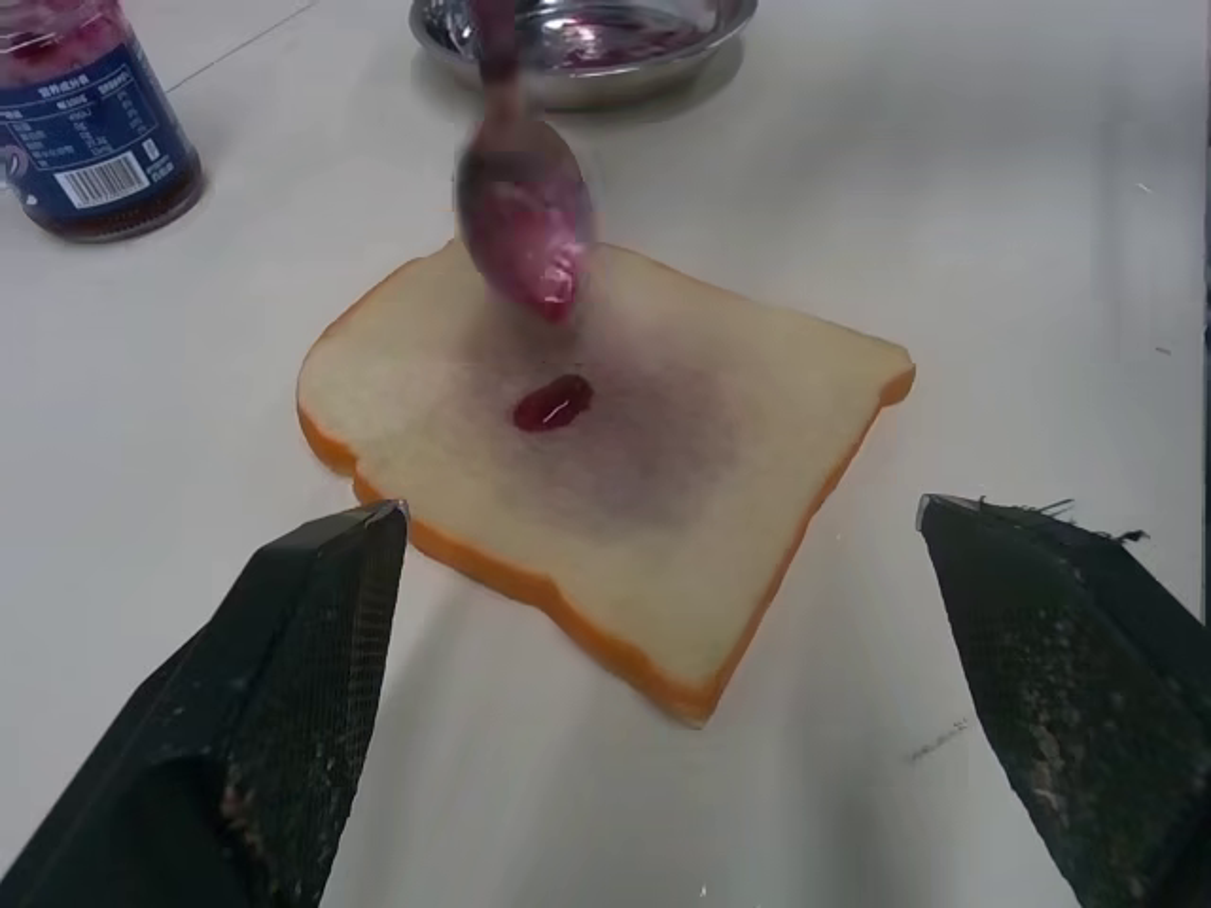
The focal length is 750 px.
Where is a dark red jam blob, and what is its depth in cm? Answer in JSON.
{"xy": [551, 405], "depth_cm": 17.8}
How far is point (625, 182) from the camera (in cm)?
25.5
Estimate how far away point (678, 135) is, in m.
0.27
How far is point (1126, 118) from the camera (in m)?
0.27
